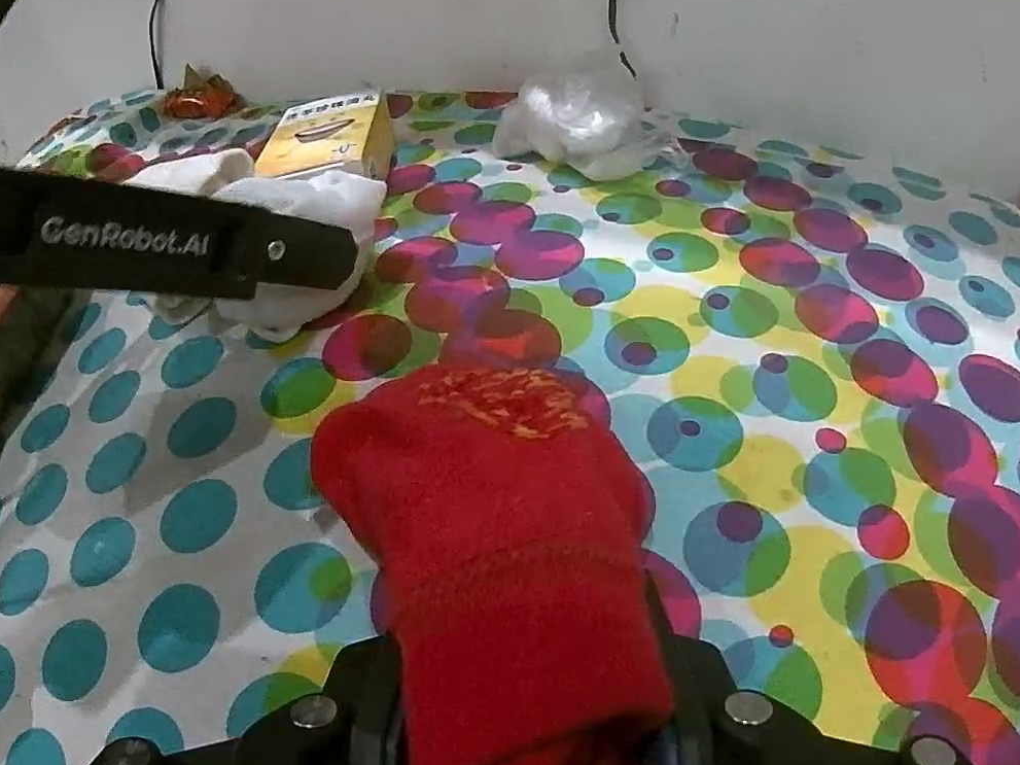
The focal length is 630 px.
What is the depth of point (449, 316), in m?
0.199
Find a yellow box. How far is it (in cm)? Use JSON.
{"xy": [346, 132], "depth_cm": 23.9}
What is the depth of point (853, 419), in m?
0.156
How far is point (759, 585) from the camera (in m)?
0.130
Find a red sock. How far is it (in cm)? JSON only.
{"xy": [500, 513], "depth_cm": 9.3}
